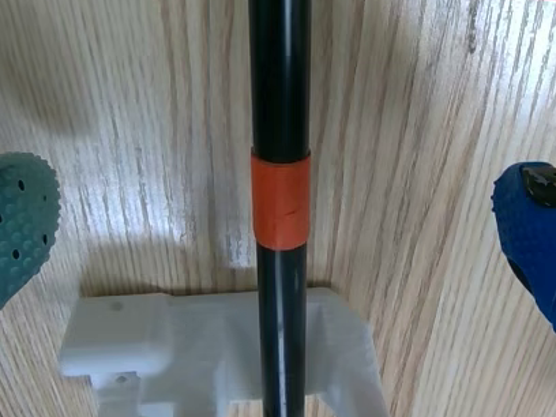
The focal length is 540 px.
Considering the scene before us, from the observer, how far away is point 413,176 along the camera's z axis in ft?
0.482

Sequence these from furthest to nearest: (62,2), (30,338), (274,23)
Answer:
(30,338), (62,2), (274,23)

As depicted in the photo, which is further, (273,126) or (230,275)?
(230,275)

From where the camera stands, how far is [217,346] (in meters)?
0.156

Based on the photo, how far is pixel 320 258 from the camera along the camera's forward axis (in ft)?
0.537

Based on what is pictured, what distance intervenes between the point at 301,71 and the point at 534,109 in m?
0.076

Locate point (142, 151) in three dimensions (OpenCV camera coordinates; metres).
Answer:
(-0.034, -0.014, 0.136)

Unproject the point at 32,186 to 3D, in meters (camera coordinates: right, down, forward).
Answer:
(-0.046, -0.004, 0.104)

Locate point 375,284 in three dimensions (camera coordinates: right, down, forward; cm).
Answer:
(3.1, 2.4, 17.2)

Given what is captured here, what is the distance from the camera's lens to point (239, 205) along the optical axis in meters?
0.149

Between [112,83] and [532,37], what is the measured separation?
0.333 feet

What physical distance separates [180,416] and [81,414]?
0.076 meters

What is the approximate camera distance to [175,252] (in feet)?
0.518

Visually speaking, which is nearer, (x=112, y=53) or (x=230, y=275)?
(x=112, y=53)

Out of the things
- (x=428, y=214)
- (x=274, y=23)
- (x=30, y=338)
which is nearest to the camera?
(x=274, y=23)

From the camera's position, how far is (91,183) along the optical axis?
141 millimetres

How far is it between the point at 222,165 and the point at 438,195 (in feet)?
0.203

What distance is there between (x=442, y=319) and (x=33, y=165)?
14.0cm

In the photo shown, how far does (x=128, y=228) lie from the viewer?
151mm

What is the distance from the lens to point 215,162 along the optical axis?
5.50 inches

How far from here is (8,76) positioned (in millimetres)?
122

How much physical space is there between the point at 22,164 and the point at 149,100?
1.38 inches

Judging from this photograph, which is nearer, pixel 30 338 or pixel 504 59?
pixel 504 59
